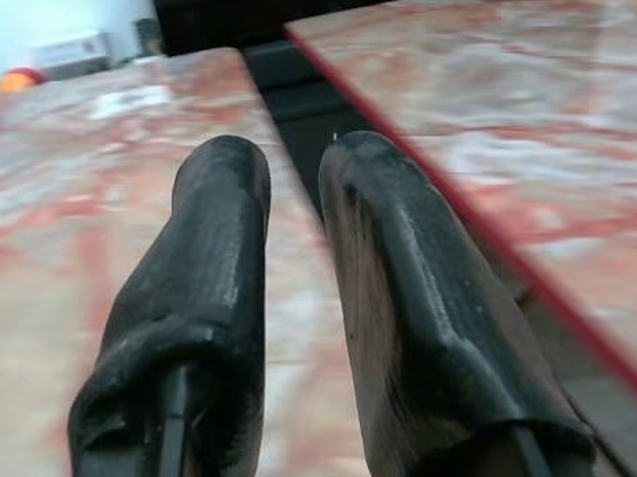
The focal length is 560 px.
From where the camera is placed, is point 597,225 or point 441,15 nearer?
point 597,225

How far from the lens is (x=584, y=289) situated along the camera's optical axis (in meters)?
0.297

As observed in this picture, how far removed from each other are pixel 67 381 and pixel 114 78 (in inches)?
26.89

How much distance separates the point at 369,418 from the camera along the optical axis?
7.9 centimetres

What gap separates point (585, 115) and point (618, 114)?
24mm

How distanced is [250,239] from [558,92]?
1.727ft

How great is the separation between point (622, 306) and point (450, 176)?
0.161 metres

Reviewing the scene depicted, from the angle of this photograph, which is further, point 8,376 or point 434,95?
point 434,95

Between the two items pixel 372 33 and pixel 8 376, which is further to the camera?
pixel 372 33

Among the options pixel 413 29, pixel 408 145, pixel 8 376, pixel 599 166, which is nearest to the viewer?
pixel 8 376

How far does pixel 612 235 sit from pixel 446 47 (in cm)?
43.8

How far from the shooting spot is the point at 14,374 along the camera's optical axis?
0.987 feet

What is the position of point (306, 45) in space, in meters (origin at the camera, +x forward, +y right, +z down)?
(0.817, -0.018, -0.285)

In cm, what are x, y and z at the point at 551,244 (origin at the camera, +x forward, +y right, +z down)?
(33.1, 13.4, 0.3)

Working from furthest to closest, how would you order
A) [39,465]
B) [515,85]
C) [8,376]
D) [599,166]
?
[515,85]
[599,166]
[8,376]
[39,465]

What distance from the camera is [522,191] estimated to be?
38.4 cm

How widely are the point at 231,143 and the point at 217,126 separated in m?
0.528

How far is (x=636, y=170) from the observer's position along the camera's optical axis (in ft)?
1.274

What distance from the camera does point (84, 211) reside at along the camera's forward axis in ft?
1.517

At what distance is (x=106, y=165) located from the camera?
1.797ft

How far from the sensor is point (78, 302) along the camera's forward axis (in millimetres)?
353

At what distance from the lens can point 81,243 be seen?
1.368 ft

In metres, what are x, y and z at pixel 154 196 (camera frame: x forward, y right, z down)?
(0.471, -0.142, -0.036)
